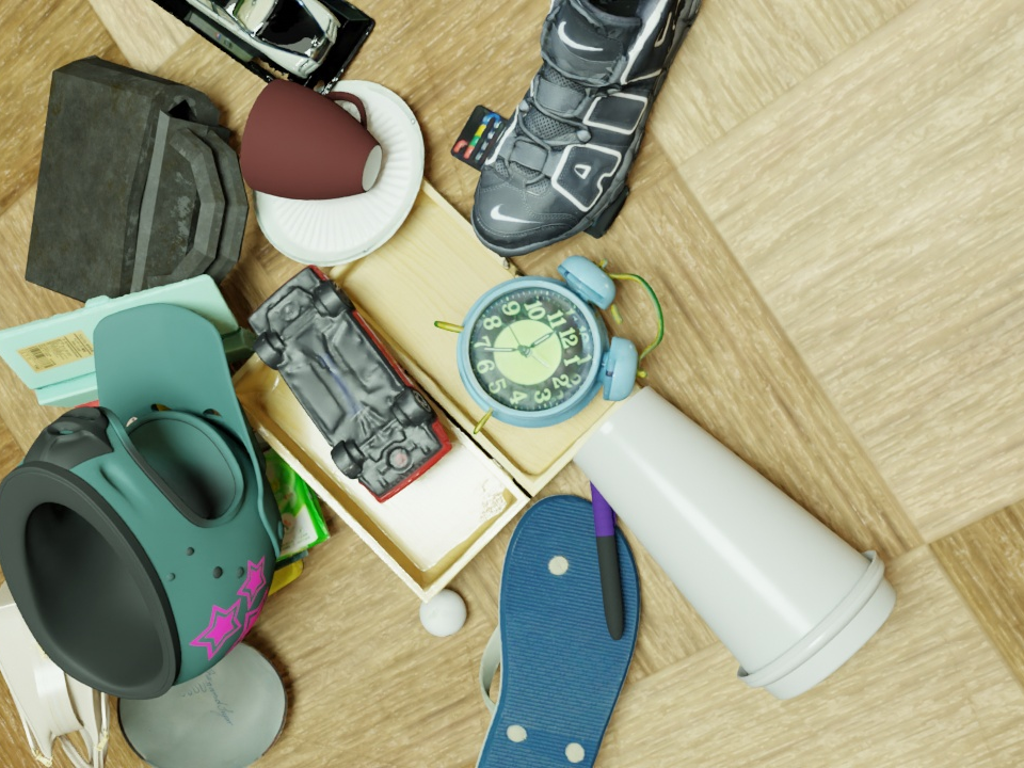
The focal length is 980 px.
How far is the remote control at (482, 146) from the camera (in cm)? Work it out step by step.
Edge pixels: (463, 128), (617, 215)
Actual span across the line of sight ≈ 13.8 cm
Apparent span = √((617 − 463)² + (215 − 128)²) = 177 px
Distance from the camera = focal length × actual span / apparent span = 980 × 13.8 / 177 = 76.4 cm
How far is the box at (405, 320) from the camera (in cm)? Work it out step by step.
Edge pixels: (326, 268), (545, 487)
Actual span across the line of sight ≈ 25.3 cm
Apparent span = √((545 − 326)² + (487 − 268)²) = 310 px
Distance from the camera = focal length × actual span / apparent span = 980 × 25.3 / 310 = 80.0 cm
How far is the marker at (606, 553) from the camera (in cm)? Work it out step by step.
Edge pixels: (601, 493), (616, 640)
Actual span across the line of sight ≈ 11.7 cm
Apparent span = √((616 − 601)² + (640 − 493)²) = 148 px
Distance from the camera = focal length × actual span / apparent span = 980 × 11.7 / 148 = 77.5 cm
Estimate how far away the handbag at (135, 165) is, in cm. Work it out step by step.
Edge pixels: (87, 57), (86, 301)
Actual span across the line of sight ≈ 20.5 cm
Apparent span = √((87 − 86)² + (301 − 57)²) = 244 px
Distance from the camera = focal length × actual span / apparent span = 980 × 20.5 / 244 = 82.3 cm
